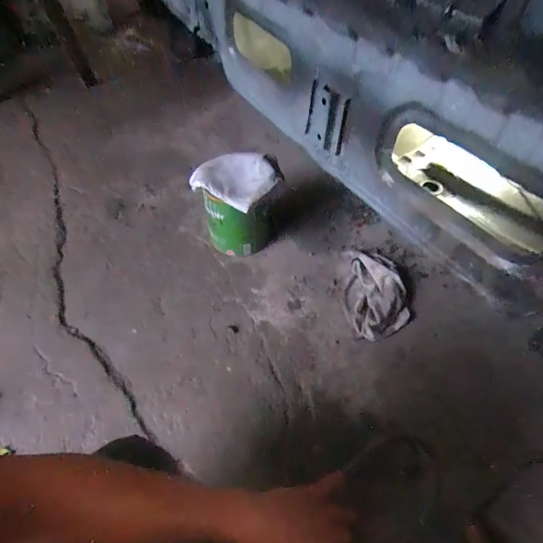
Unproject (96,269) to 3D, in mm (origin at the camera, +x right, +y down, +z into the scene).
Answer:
(-462, -6, 894)

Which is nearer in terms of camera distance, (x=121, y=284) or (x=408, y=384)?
(x=408, y=384)

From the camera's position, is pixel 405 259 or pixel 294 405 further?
pixel 405 259

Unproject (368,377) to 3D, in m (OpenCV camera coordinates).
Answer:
(0.201, 0.221, 0.720)

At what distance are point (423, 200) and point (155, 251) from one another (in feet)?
2.323

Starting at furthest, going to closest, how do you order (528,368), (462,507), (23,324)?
(23,324)
(528,368)
(462,507)

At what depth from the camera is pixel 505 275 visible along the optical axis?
387mm

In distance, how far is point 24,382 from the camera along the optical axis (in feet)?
2.316

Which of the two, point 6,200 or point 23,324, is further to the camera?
point 6,200

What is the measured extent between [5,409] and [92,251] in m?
0.424

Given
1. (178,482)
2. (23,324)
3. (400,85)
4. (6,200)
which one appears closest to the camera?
(178,482)

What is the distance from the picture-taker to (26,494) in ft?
1.003

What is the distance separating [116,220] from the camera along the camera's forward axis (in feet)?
3.251

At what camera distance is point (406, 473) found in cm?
63.3

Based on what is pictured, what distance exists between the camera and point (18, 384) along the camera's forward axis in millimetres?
702

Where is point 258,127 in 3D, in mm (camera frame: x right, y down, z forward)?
(-48, -508, 1237)

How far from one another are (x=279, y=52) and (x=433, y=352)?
805 mm

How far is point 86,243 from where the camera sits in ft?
3.087

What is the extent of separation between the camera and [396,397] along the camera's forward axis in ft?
2.301

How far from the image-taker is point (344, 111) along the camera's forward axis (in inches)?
18.66

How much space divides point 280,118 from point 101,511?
24.44 inches

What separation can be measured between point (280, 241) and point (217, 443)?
50.0 centimetres

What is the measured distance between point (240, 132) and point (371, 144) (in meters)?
0.867
